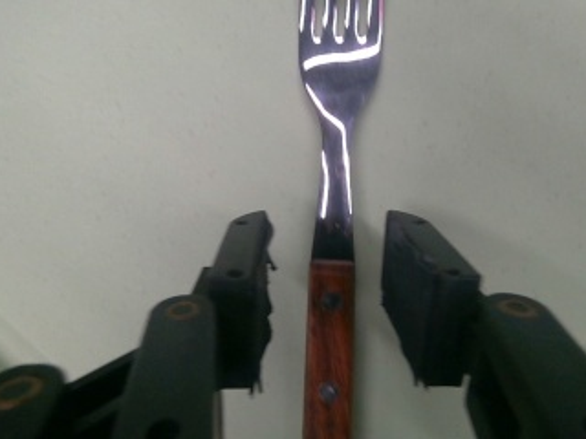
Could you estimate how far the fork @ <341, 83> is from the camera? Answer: 11.9 cm or so.
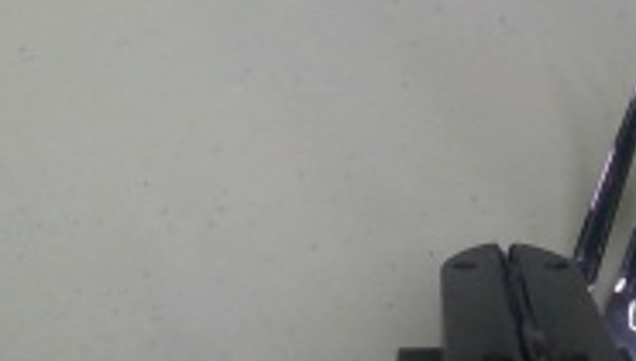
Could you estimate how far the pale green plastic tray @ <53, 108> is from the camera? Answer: 14.0 cm or so.
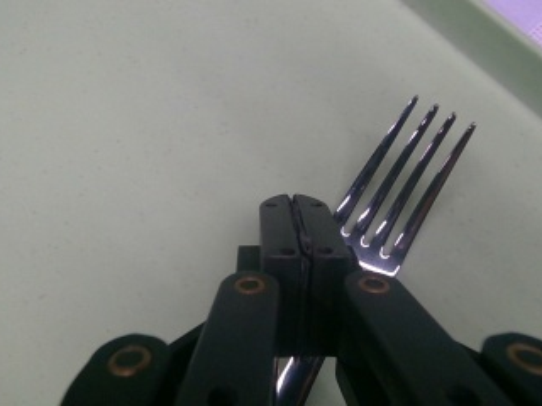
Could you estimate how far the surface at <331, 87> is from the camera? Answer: 12.6 cm or so.
